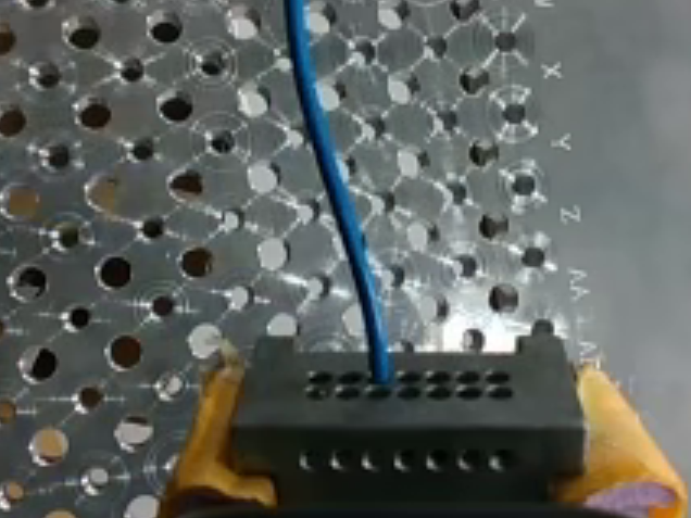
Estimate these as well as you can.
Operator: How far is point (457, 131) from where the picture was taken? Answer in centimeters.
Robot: 26.4 cm
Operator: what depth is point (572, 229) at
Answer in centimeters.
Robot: 26.9 cm
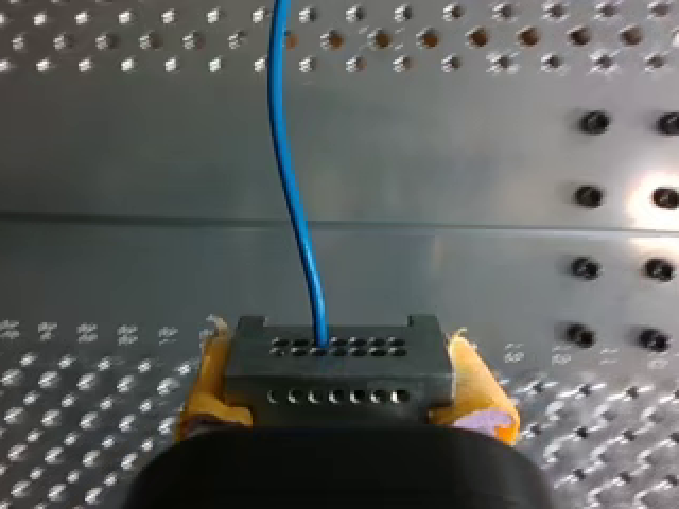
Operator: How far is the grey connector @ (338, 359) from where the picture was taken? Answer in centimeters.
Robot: 12.0 cm
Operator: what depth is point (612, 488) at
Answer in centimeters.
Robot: 28.7 cm
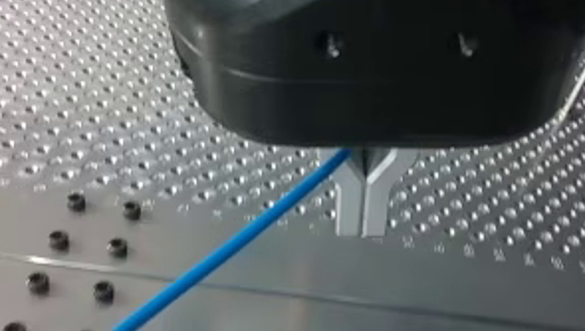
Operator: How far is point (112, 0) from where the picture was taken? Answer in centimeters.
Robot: 55.9 cm
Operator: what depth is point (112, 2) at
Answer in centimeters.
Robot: 55.7 cm
